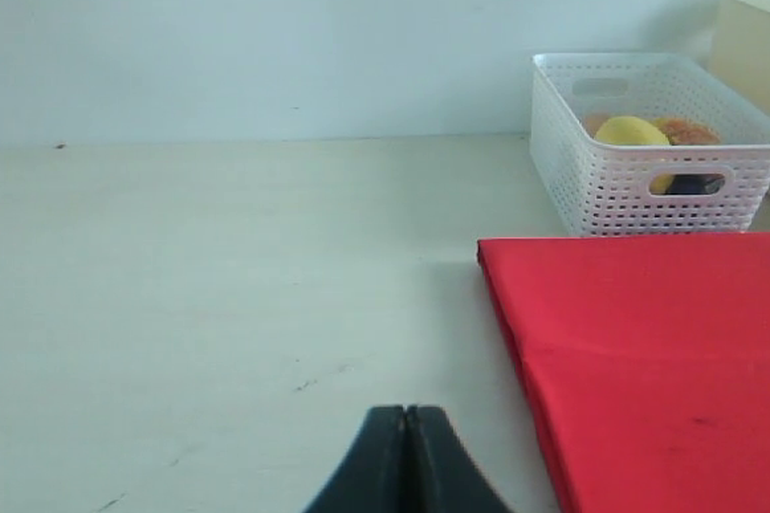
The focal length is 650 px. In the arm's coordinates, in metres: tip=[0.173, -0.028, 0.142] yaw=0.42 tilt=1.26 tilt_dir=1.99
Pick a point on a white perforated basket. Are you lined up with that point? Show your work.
White perforated basket: at (597, 182)
Where the gripper would land if lowered straight down: below the picture
Gap right in the picture ≈ 0.137 m
Gap up in the picture ≈ 0.331 m
Picture right, in the arm's axes = (cos(yaw), sin(yaw)) = (cos(0.42), sin(0.42)) = (0.913, 0.408)
Picture up, in the arm's axes = (-sin(yaw), cos(yaw)) = (-0.408, 0.913)
Move = gap right × picture right + gap up × picture up = 0.137 × (0.913, 0.408) + 0.331 × (-0.408, 0.913) = (-0.010, 0.358) m
New position = tip + move = (0.173, -0.028) + (-0.010, 0.358) = (0.163, 0.330) m
Length of the move = √((-0.010)² + 0.358²) = 0.358 m
Lined up (within 0.02 m)? 0.358 ≥ 0.02, so no
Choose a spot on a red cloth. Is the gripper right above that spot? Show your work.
Red cloth: at (673, 354)
Where the gripper would land if lowered straight down: below the picture
Gap right in the picture ≈ 0.155 m
Gap up in the picture ≈ 0.196 m
Picture right, in the arm's axes = (cos(yaw), sin(yaw)) = (cos(0.42), sin(0.42)) = (0.913, 0.408)
Picture up, in the arm's axes = (-sin(yaw), cos(yaw)) = (-0.408, 0.913)
Move = gap right × picture right + gap up × picture up = 0.155 × (0.913, 0.408) + 0.196 × (-0.408, 0.913) = (0.062, 0.242) m
New position = tip + move = (0.173, -0.028) + (0.062, 0.242) = (0.235, 0.214) m
Length of the move = √(0.062² + 0.242²) = 0.250 m
Lined up (within 0.02 m)? 0.250 ≥ 0.02, so no
